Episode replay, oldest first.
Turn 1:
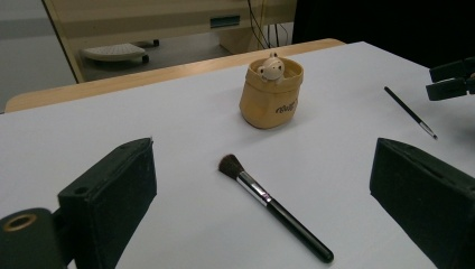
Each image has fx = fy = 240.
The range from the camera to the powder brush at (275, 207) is 24.1 cm.
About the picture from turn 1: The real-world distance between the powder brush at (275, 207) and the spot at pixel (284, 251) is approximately 4.1 cm.
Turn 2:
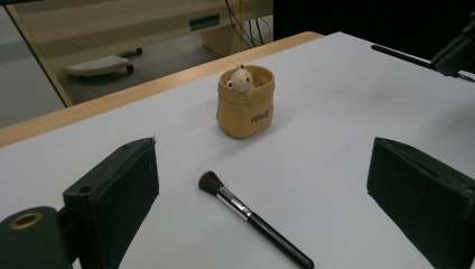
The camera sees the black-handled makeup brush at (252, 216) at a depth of 24.8 cm.
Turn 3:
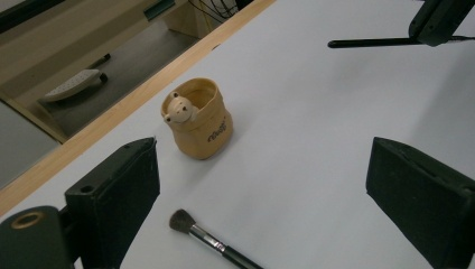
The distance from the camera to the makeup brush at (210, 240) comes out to 25.3 cm.
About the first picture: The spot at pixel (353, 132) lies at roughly 35.4 cm from the camera.
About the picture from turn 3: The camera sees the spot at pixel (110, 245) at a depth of 6.4 cm.
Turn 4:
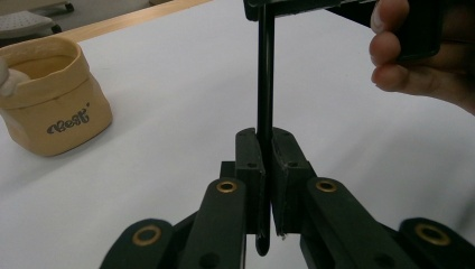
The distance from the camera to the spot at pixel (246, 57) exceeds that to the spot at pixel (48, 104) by 14.8 cm.
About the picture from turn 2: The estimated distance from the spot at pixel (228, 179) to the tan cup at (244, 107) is 9.3 cm.
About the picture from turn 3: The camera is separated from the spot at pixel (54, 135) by 130.3 cm.
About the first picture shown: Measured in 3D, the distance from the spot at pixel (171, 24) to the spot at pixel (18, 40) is 71.5 cm.
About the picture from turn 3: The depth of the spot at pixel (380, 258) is 21.5 cm.
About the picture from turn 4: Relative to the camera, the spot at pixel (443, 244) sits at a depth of 5.1 cm.
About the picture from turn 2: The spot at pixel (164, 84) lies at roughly 51.6 cm from the camera.
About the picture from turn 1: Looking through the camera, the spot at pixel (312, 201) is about 25.9 cm away.
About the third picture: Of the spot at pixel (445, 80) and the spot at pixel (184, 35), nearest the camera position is the spot at pixel (445, 80).
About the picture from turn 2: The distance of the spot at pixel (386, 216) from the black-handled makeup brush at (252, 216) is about 14.0 cm.
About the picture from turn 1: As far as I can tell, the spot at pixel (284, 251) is 21.6 cm from the camera.
